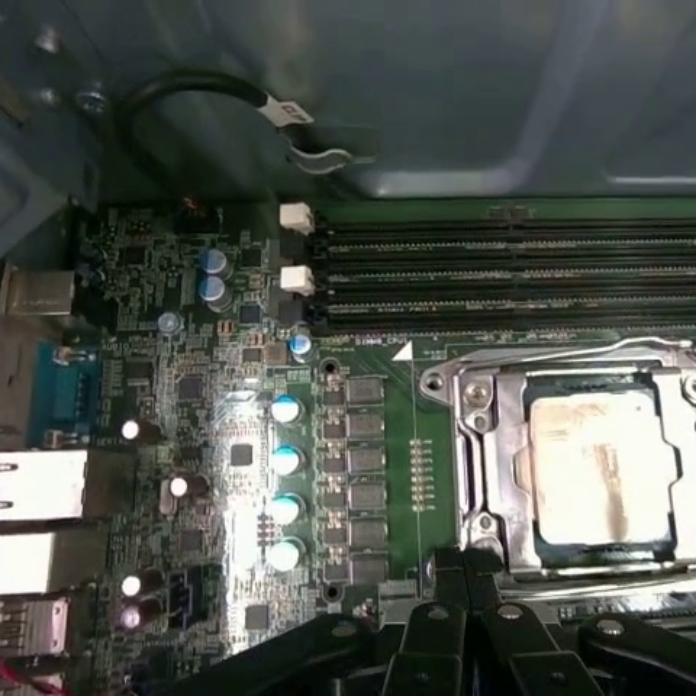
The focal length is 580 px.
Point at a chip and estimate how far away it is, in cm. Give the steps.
Location: (364, 390)
Edge pixels: (347, 390), (383, 390)
Size in the image = 383 - 347 = 36 px
Actual size ≈ 1.1 cm
Depth = focal length × actual size / size in the image = 580 × 1.1 / 36 = 17.7 cm
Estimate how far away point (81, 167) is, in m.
0.143
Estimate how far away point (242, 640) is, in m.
0.162
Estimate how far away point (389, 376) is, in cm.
18.0
